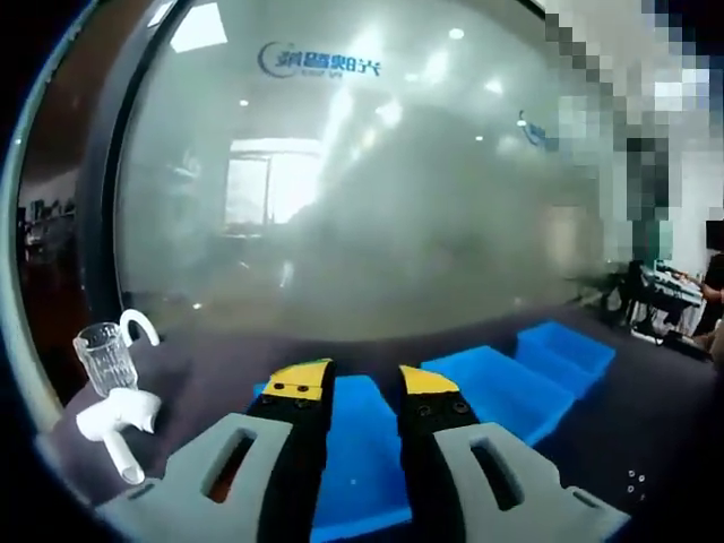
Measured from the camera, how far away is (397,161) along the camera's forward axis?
1.341 ft

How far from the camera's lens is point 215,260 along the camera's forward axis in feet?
1.210

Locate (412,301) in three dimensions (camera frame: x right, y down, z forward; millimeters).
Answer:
(86, 76, 474)

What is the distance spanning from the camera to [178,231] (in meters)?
0.341

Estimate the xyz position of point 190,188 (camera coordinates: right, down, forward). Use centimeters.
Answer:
(-32.5, -13.6, 33.4)

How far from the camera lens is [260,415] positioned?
0.204 feet

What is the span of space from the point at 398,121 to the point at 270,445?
0.472 meters

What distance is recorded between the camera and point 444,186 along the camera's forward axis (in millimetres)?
442

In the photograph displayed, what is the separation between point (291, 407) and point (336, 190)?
0.370 metres

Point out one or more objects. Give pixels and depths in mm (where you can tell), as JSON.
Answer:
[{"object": "dark table", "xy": [204, 369], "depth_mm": 270}, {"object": "clear glass cup", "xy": [104, 356]}, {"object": "frosted glass wall", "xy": [373, 192]}]

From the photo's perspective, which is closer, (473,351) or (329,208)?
(473,351)

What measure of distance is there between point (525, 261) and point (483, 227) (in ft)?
0.639

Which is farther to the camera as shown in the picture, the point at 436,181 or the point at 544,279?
the point at 544,279

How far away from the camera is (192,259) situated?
14.05 inches

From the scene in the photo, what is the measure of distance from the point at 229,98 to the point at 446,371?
0.566m

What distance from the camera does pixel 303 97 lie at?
342 millimetres

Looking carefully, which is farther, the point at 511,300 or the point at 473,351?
the point at 511,300

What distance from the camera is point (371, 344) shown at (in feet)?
1.528
